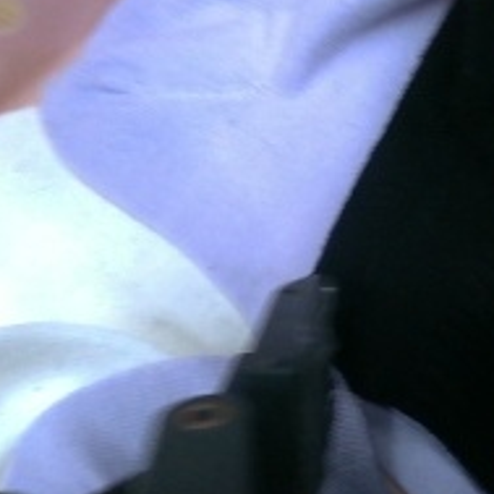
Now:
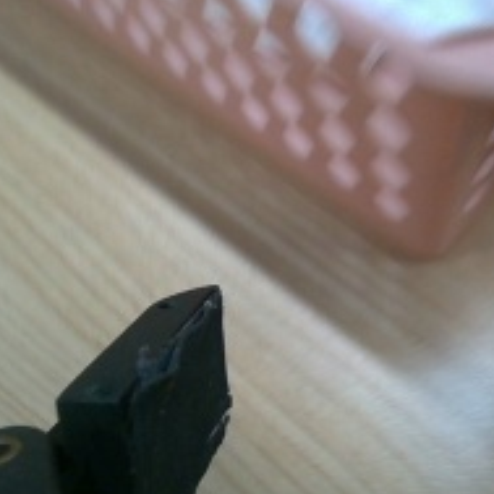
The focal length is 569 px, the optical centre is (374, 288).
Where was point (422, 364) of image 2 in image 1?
out of view
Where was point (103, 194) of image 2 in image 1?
out of view
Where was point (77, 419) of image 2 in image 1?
on the gripper
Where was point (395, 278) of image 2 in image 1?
out of view
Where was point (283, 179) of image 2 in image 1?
out of view
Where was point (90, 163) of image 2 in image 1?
out of view
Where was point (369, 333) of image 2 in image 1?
out of view
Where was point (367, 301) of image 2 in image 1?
out of view
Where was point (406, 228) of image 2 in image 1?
out of view
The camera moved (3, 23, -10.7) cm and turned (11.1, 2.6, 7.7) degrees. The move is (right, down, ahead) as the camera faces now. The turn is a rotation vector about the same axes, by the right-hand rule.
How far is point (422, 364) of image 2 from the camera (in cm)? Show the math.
Same point in image 1: out of view, so can't triangulate
Depth ≈ 14.9 cm
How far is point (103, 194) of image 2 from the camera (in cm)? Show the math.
Same point in image 1: out of view, so can't triangulate
Depth ≈ 16.8 cm
